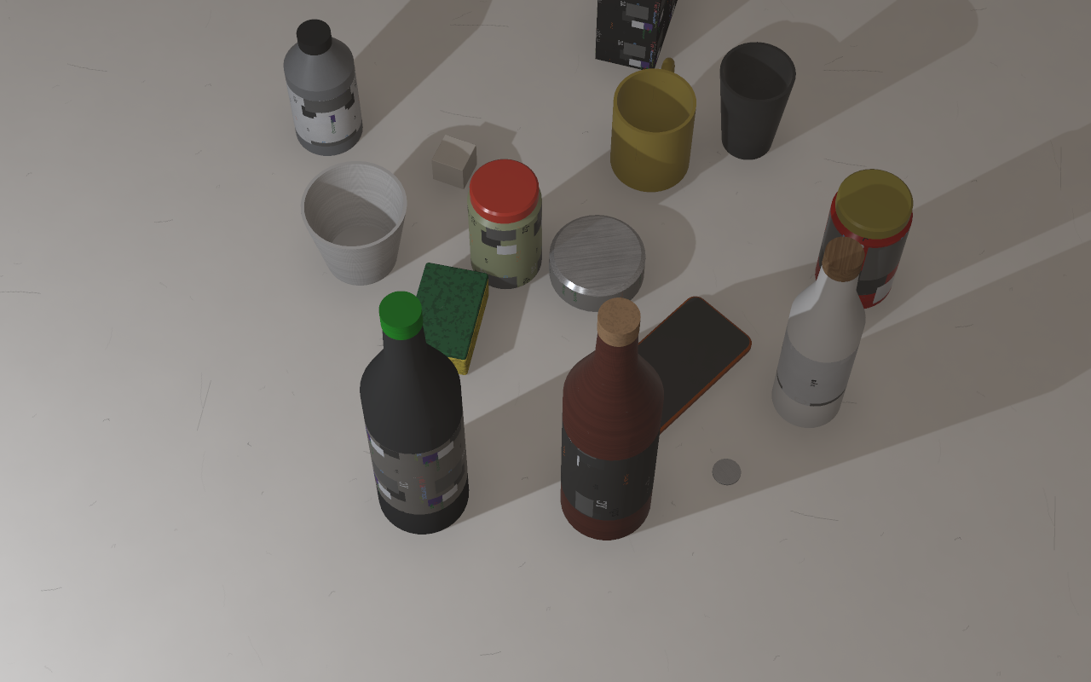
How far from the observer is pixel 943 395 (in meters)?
1.597

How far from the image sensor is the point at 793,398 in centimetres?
154.6

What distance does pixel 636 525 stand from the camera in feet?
5.002

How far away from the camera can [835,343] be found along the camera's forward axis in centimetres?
145.8

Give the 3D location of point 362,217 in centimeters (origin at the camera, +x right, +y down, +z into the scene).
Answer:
(-16.5, -11.1, 166.9)

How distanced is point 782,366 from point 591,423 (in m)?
0.237

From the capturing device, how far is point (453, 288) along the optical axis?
1.609 m

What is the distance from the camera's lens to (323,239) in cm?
157.8

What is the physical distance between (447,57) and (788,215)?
14.34 inches

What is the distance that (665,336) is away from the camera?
1.616 meters

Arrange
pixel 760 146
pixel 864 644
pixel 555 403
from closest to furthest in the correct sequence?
pixel 864 644 → pixel 555 403 → pixel 760 146

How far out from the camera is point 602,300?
1.616 metres

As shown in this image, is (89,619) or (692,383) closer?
(89,619)

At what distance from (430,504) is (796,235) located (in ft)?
1.437

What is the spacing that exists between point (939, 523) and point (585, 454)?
0.333 meters

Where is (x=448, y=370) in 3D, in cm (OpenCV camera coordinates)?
(-7.2, 2.2, 137.5)

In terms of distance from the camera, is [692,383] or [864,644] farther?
[692,383]
